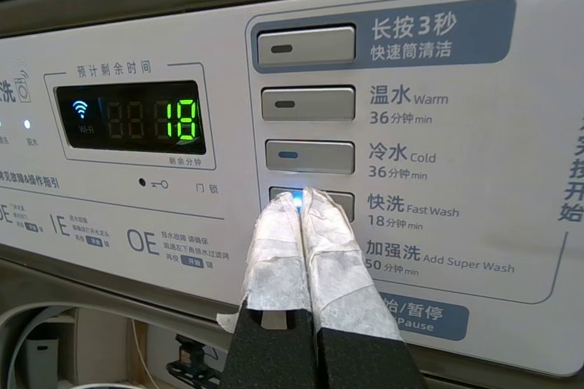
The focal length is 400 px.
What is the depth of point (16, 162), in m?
0.20
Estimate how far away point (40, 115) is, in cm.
18.3
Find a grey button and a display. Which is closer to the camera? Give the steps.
Grey button: pixel (311, 46), depth ≈ 11.9 cm
Display: pixel (138, 115), depth ≈ 15.8 cm
Compare the depths: 11.9 < 15.8
Closer to the camera: grey button
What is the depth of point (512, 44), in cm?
9.9
